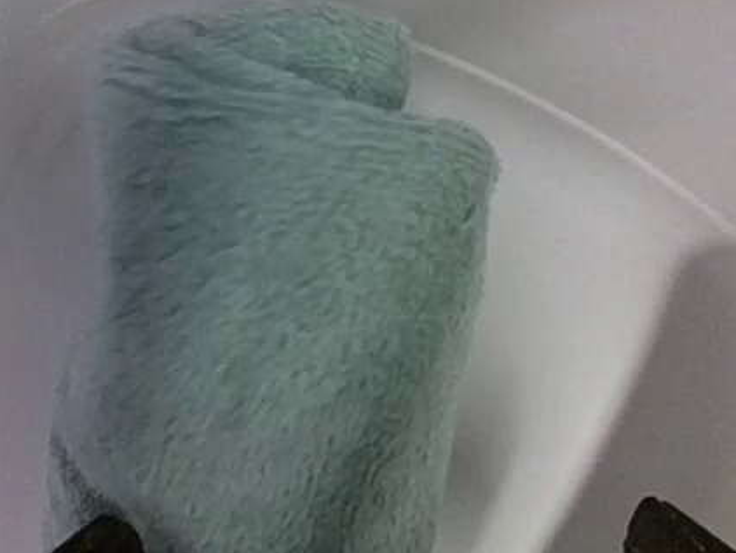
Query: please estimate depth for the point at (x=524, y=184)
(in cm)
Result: Roughly 14.0 cm from the viewpoint.
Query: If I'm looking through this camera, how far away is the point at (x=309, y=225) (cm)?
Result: About 11.1 cm from the camera.
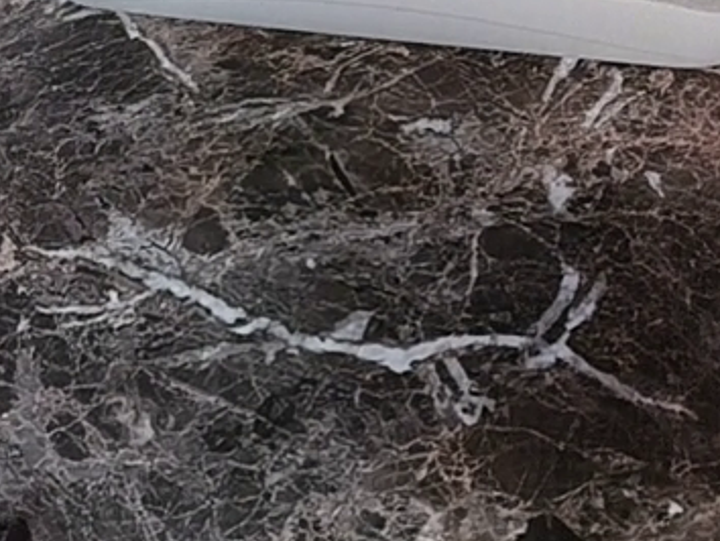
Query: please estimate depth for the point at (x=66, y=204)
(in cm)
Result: Roughly 24.2 cm from the viewpoint.
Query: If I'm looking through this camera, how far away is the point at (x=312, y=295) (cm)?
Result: About 21.5 cm from the camera.
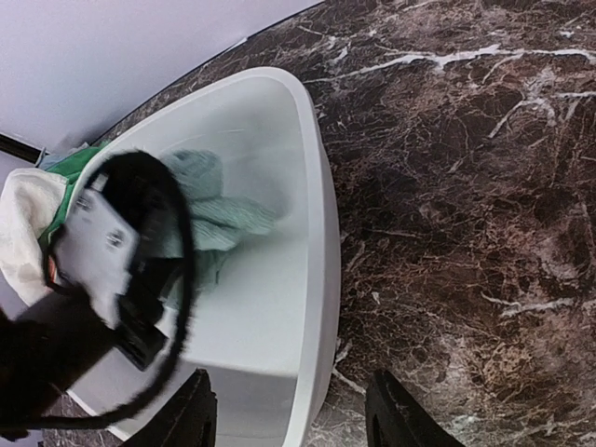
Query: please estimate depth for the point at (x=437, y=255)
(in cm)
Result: Roughly 18.8 cm from the viewpoint.
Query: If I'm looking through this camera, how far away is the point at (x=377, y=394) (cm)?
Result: About 8.4 cm from the camera.
